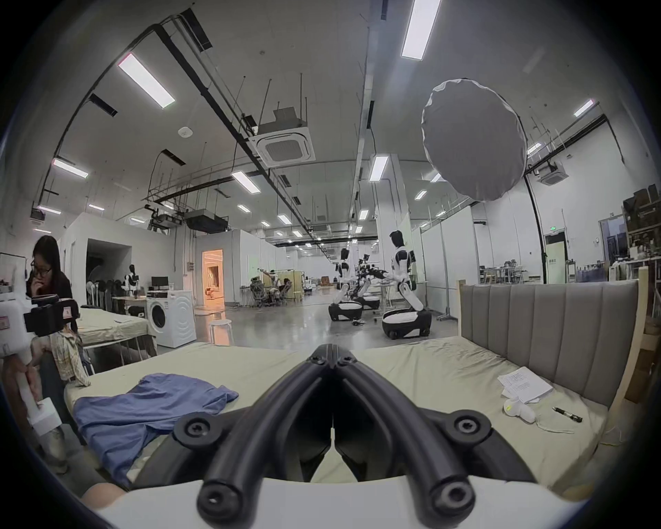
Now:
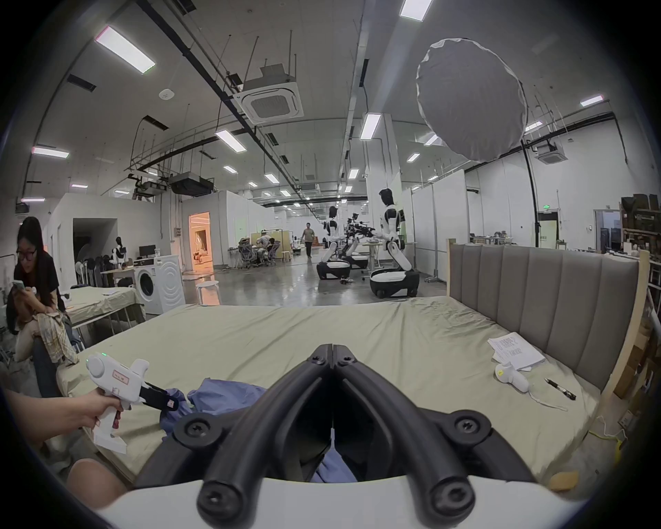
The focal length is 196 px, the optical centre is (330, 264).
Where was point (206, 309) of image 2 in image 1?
[219, 349]
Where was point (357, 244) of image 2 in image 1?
[368, 284]
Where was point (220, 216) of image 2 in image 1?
[233, 254]
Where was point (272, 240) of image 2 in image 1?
[284, 280]
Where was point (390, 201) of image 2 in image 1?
[401, 243]
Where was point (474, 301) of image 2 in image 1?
[484, 339]
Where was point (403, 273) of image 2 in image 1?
[415, 313]
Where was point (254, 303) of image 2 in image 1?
[265, 343]
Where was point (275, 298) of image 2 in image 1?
[285, 338]
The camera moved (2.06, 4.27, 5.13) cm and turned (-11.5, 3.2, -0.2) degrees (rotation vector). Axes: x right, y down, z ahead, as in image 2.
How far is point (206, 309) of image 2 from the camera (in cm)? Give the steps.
In image 1: (219, 349)
Lens distortion: too large to triangulate
Estimated depth: about 114.9 cm
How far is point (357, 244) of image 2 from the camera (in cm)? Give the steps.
In image 1: (368, 284)
Lens distortion: small
Corrected for the turn = (368, 284) rotated by (11.5, -3.2, 0.2) degrees = (357, 245)
Shift in y = 245 - 244 = 1 px, too small to triangulate
Estimated depth: about 536.7 cm
